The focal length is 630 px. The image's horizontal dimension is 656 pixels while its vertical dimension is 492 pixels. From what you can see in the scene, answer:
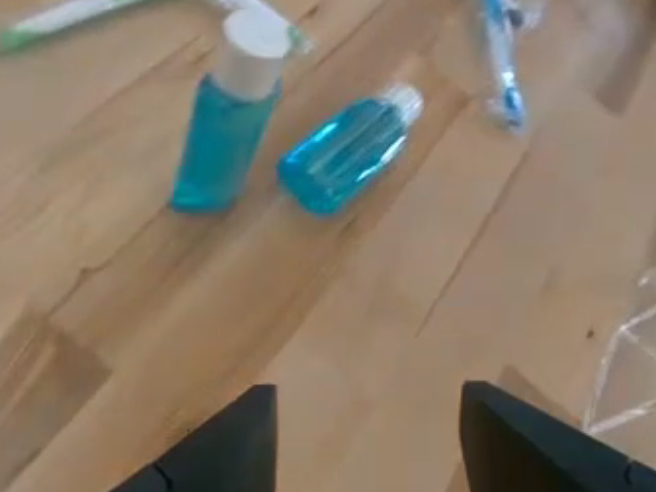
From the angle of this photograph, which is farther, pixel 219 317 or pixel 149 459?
pixel 219 317

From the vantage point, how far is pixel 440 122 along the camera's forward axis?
36.2cm

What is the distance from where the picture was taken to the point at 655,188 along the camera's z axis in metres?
0.404

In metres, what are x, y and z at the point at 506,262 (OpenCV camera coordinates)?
(0.091, 0.009, 0.326)

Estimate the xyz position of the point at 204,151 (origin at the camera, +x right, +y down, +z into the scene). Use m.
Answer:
(-0.048, -0.036, 0.246)

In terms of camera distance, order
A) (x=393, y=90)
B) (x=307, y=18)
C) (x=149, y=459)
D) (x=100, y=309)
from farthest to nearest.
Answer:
(x=307, y=18), (x=393, y=90), (x=100, y=309), (x=149, y=459)

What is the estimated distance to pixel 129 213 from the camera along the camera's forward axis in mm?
263

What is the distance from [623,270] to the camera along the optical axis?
13.98 inches

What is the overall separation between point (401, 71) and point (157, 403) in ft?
0.782

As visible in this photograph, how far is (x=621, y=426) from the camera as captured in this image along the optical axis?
29.8 cm

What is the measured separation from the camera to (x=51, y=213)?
250 mm

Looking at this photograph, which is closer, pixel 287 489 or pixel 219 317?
pixel 287 489

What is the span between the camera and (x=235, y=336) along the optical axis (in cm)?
25.2

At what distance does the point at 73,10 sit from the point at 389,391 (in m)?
0.226

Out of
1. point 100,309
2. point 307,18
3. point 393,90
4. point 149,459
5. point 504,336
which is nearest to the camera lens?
point 149,459

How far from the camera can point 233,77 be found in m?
0.214

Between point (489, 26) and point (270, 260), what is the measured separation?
0.241 meters

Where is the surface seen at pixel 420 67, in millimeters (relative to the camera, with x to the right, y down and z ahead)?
(54, -104, 380)

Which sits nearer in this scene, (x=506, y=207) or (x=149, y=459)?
(x=149, y=459)

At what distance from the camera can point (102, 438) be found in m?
0.214

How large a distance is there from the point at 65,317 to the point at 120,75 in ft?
0.408

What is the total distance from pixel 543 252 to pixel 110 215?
0.219 metres

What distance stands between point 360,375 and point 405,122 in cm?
13.5
